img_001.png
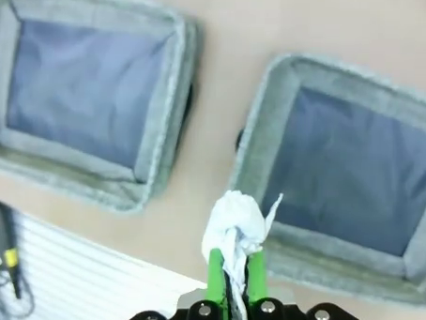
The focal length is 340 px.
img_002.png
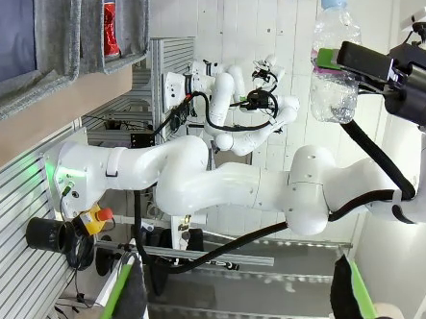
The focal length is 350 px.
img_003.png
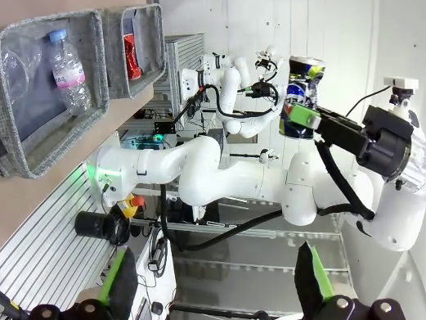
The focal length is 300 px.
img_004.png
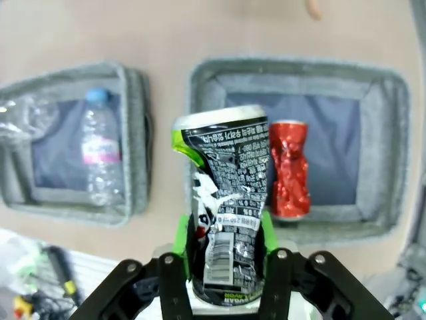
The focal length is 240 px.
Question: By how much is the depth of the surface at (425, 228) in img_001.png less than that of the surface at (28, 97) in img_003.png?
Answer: 0.057 m.

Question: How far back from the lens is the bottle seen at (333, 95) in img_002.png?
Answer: 0.385 m.

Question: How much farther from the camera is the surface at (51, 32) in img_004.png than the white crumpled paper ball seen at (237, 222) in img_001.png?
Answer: 0.219 m.

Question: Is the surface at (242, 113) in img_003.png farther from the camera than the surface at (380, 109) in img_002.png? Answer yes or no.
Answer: No.

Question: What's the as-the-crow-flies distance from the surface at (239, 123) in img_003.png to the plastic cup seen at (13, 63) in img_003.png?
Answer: 1.569 m.

